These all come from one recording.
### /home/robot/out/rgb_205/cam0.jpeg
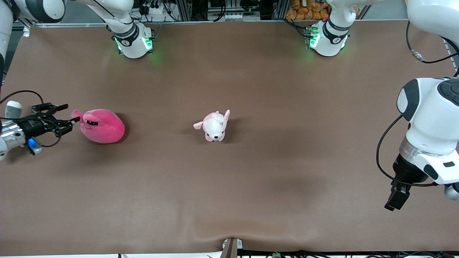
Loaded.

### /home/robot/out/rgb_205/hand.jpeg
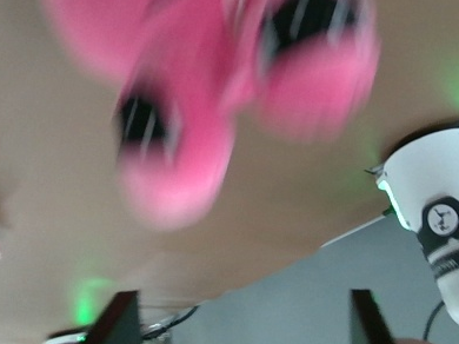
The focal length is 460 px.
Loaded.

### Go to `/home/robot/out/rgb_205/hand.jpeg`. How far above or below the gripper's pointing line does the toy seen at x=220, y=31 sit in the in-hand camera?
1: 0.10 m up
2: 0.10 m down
1

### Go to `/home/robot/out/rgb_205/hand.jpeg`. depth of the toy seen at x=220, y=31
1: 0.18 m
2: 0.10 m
1

